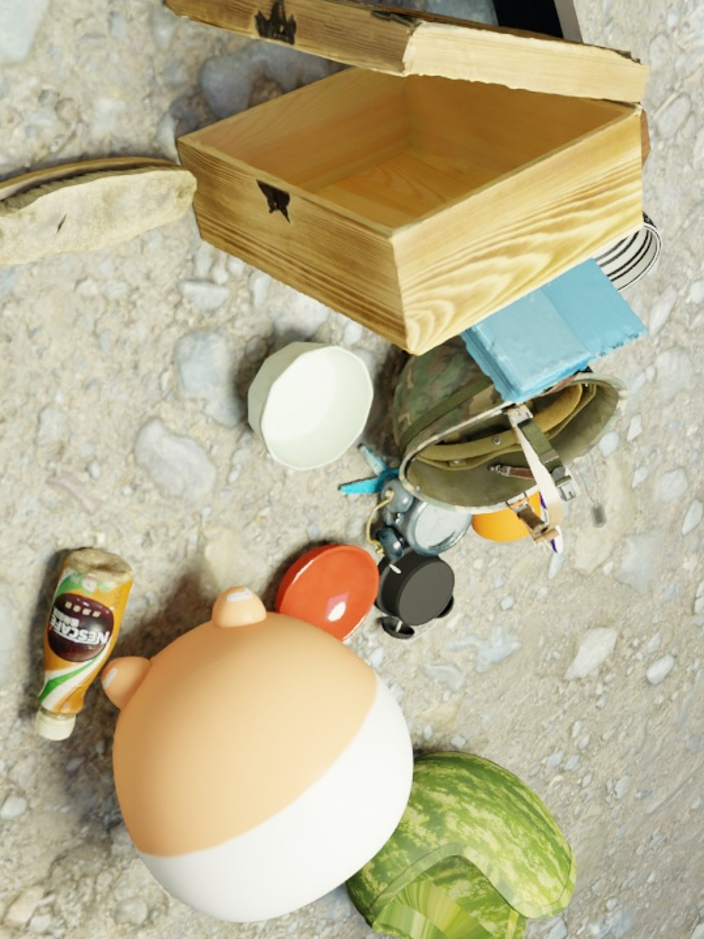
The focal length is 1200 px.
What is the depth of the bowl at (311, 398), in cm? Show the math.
Endpoints: (310, 342), (310, 470)
True span ≈ 11.3 cm
Span in the image = 470 − 342 = 128 px
Distance from the camera = focal length × true span ÷ span in the image = 1200 × 11.3 ÷ 128 = 105.9 cm
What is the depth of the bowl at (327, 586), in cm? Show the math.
Endpoints: (288, 568), (373, 606)
True span ≈ 9.3 cm
Span in the image = √((373 − 288)² + (606 − 568)²) = 93 px
Distance from the camera = focal length × true span ÷ span in the image = 1200 × 9.3 ÷ 93 = 120.0 cm
